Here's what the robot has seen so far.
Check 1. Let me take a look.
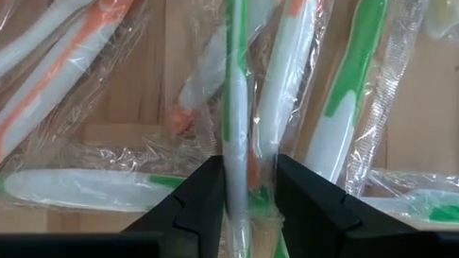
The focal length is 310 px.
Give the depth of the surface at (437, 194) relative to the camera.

Around 11.7 cm.

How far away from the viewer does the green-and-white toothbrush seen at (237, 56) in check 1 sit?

Around 9.9 cm.

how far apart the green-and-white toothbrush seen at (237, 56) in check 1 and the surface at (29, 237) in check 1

Around 7.8 cm.

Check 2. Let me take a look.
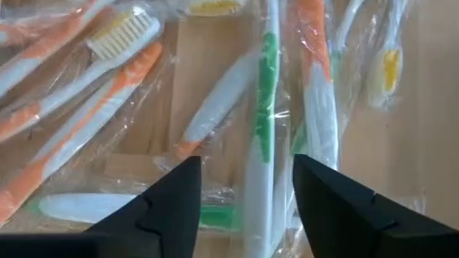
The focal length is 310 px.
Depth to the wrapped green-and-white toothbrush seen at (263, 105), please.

Around 14.2 cm.

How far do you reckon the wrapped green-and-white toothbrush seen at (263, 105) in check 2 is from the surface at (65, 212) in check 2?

Around 10.3 cm.

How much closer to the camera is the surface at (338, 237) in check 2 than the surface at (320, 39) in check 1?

3.2 cm.

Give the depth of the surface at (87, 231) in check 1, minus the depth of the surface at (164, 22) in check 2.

-2.6 cm.

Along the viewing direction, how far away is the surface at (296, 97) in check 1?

Around 10.7 cm.

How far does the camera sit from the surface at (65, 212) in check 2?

Around 13.7 cm.

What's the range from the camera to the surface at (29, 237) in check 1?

Around 3.5 cm.

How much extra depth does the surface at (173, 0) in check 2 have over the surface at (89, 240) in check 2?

Around 10.4 cm.

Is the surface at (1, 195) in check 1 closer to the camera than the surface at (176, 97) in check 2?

Yes.

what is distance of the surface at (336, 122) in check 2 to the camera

Around 15.5 cm.

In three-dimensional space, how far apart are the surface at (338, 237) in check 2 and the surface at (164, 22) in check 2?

Around 11.5 cm.

